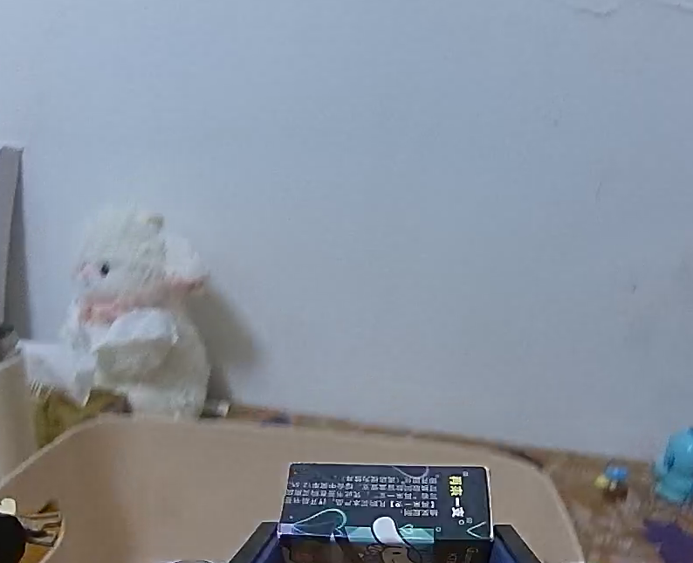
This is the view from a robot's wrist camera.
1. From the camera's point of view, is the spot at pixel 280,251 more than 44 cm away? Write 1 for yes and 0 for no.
1
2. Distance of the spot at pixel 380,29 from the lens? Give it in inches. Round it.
About 24 in
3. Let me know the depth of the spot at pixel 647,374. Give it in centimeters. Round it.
About 60 cm
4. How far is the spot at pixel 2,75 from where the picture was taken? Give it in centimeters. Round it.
About 71 cm
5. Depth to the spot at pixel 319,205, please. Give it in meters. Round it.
About 0.65 m
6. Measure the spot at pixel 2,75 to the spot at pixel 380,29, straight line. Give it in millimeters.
About 476 mm
